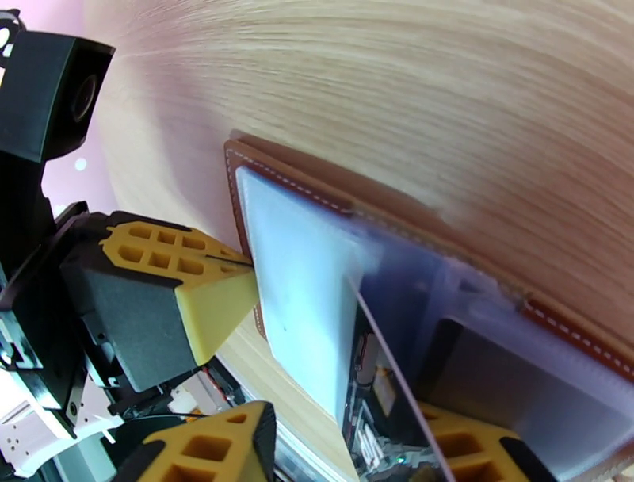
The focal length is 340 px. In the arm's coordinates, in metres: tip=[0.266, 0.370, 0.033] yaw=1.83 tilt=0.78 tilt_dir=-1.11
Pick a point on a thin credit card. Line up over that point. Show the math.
Thin credit card: at (391, 444)
Where the gripper would land: (386, 365)
Offset right in the picture ≈ 0.020 m
Offset up in the picture ≈ 0.007 m, after correcting for the viewing angle (in raw pixels, the point is below the landing spot)
Picture right, in the arm's axes = (cos(yaw), sin(yaw)) = (cos(1.83), sin(1.83)) = (-0.256, 0.967)
Picture up, in the arm's axes = (-sin(yaw), cos(yaw)) = (-0.967, -0.256)
Move = offset right * picture right + offset up * picture up = 0.020 * (-0.256, 0.967) + 0.007 * (-0.967, -0.256) = (-0.012, 0.018) m
Goal = tip + move = (0.266, 0.370) + (-0.012, 0.018) = (0.254, 0.388) m
Length of the move = sqrt((-0.012)^2 + 0.018^2) = 0.022 m
Lined up already (within 0.02 m)? 0.022 >= 0.02, so no
